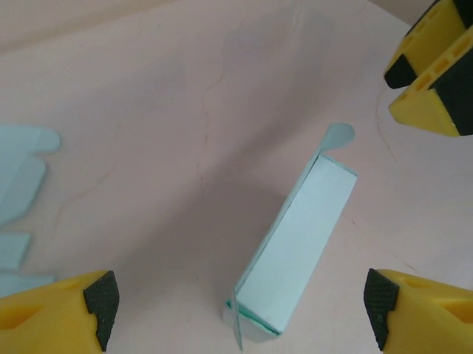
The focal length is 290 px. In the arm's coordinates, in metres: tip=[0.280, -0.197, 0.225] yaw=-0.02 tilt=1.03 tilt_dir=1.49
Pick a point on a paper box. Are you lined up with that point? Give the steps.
Paper box: at (270, 287)
Where the gripper would land if lowered vertically: (219, 338)
Offset right in the picture: about 0.030 m
Offset up in the picture: about 0.023 m
Picture right, in the arm's axes = (cos(yaw), sin(yaw)) = (cos(-0.02), sin(-0.02)) = (1.000, -0.020)
Picture up, in the arm's axes = (-sin(yaw), cos(yaw)) = (0.020, 1.000)
Move = offset right * picture right + offset up * picture up = 0.030 * (1.000, -0.020) + 0.023 * (0.020, 1.000) = (0.030, 0.022) m
Target = tip + move = (0.280, -0.197) + (0.030, 0.022) = (0.310, -0.175) m
Length of the move = sqrt(0.030^2 + 0.022^2) = 0.037 m
Lined up (within 0.02 m)? 0.037 >= 0.02, so no
